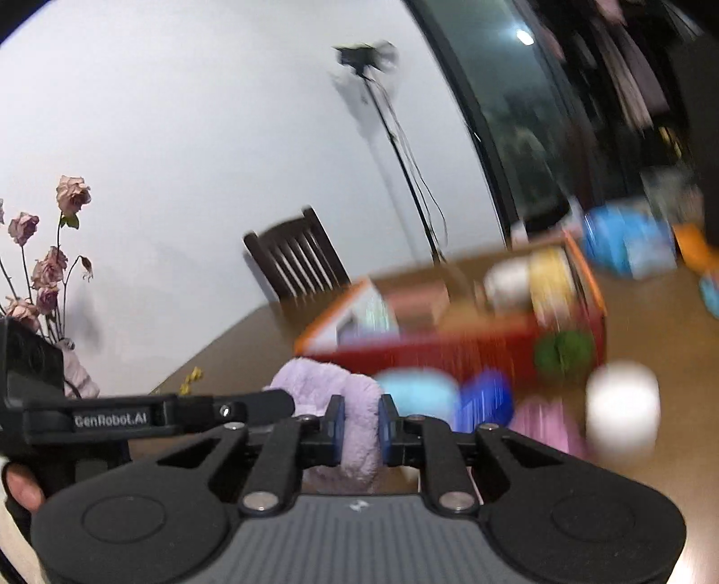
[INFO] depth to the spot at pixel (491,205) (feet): 5.7
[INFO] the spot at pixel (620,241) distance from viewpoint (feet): 1.1
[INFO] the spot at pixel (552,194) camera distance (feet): 5.4
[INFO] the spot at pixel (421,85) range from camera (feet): 4.9
